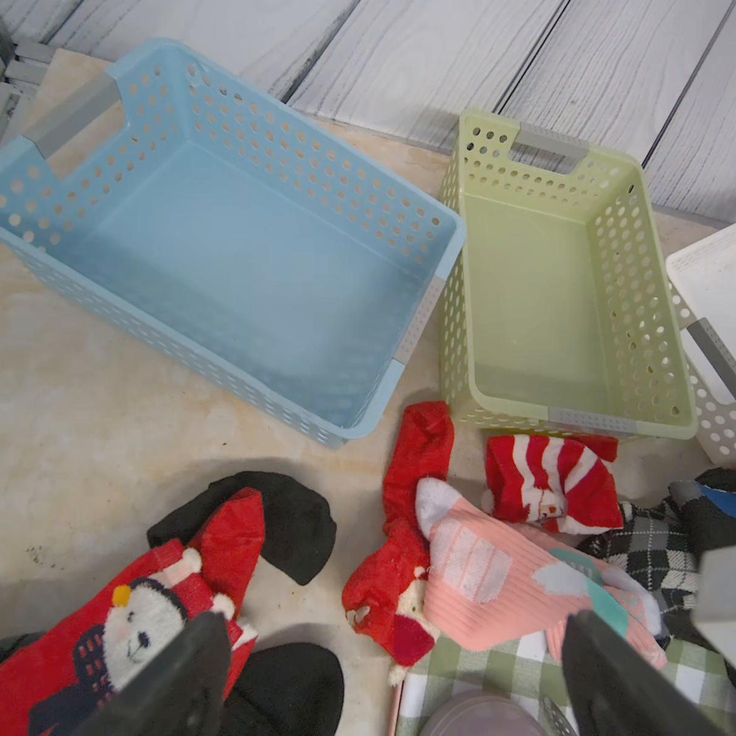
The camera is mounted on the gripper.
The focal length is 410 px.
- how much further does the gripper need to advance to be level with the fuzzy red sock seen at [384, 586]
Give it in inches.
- 5.1 in or so.
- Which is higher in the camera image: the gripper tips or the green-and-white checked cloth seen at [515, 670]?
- In the camera image, the gripper tips appear higher than the green-and-white checked cloth seen at [515, 670].
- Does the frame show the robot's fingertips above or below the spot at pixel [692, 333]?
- In the frame, the robot's fingertips are below the spot at pixel [692, 333].
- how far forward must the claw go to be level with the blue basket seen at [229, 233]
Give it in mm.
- Estimated 339 mm.
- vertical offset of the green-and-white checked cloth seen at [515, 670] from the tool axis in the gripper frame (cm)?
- Shift 22.9 cm down.
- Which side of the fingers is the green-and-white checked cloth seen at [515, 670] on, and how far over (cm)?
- Should be 9.8 cm to the right.
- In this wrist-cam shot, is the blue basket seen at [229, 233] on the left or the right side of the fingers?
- left
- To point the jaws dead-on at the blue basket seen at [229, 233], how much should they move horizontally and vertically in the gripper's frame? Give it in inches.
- Go 5.7 in to the left and 1.4 in up.
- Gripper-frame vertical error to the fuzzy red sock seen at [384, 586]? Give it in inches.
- Move the gripper 5.9 in down.
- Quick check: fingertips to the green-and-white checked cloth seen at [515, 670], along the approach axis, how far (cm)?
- About 12.6 cm.
